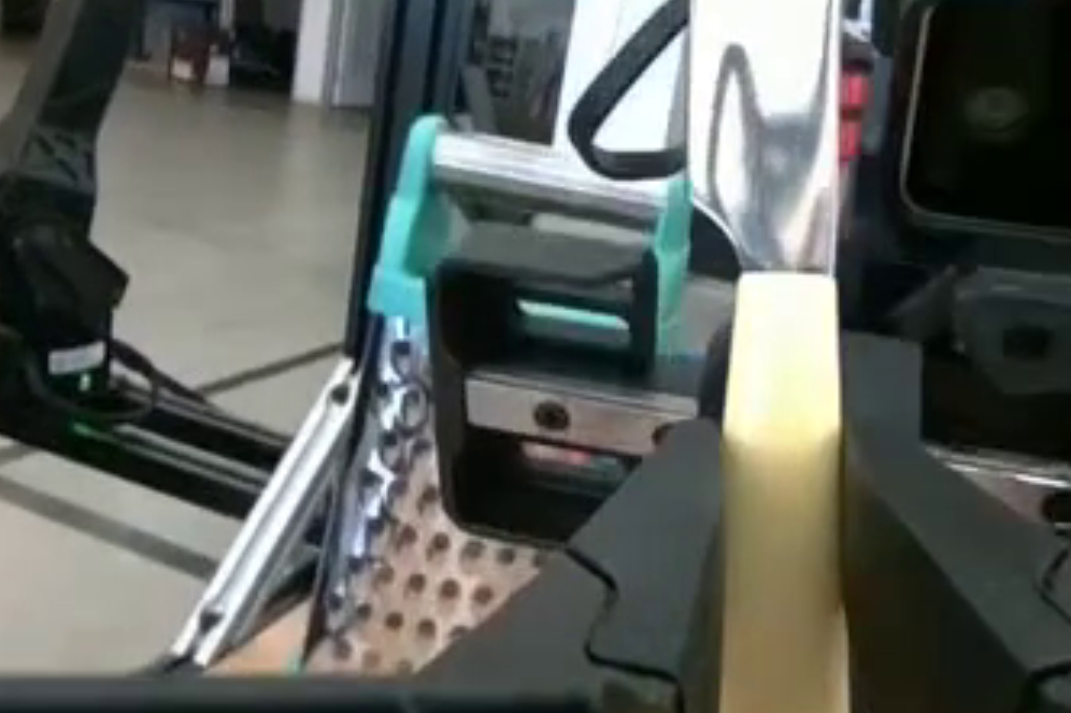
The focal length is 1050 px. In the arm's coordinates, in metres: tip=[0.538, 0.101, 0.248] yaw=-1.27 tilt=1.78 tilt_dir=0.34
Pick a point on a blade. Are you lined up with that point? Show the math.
Blade: at (762, 20)
Going straight down, the gripper lands at: (776, 461)
Gap right in the image ≈ -0.011 m
Gap up in the image ≈ -0.005 m, ignoring height (the point only appears above the landing spot because of the viewpoint)
Image right, in the arm's axes = (cos(yaw), sin(yaw)) = (cos(-1.27), sin(-1.27)) = (0.296, -0.955)
Image up, in the arm's axes = (-sin(yaw), cos(yaw)) = (0.955, 0.296)
Move = gap right × image right + gap up × image up = -0.011 × (0.296, -0.955) + (-0.005) × (0.955, 0.296) = (-0.008, 0.009) m
Target = tip + move = (0.538, 0.101) + (-0.008, 0.009) = (0.530, 0.110) m
Distance to move = √((-0.008)² + 0.009²) = 0.012 m
Lined up (within 0.02 m)? 0.012 < 0.02, so yes
